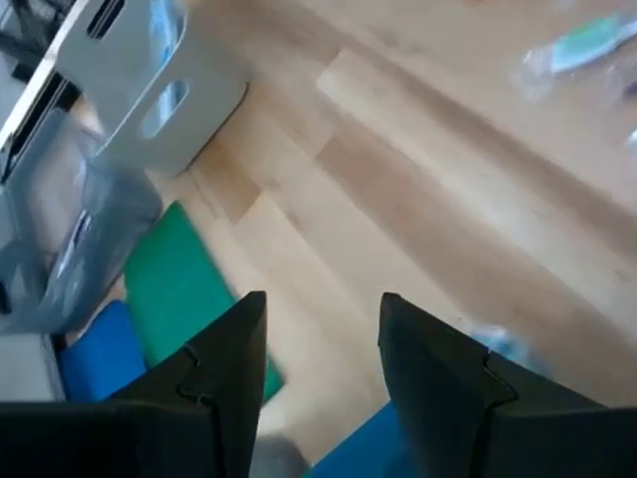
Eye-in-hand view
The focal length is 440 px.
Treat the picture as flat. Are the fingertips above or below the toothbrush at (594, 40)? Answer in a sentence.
The fingertips appear below the toothbrush at (594, 40) in the picture.
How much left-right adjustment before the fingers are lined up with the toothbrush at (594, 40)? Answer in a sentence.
The lateral shift required before the jaws line up with the toothbrush at (594, 40) is 15.0 cm to the right.
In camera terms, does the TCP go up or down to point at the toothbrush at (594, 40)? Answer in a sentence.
In the camera picture, the jaws need to travel toward the toothbrush at (594, 40) by going up.
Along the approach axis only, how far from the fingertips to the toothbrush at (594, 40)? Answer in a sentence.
The along-axis distance from the fingertips to the toothbrush at (594, 40) works out to 15.5 cm.
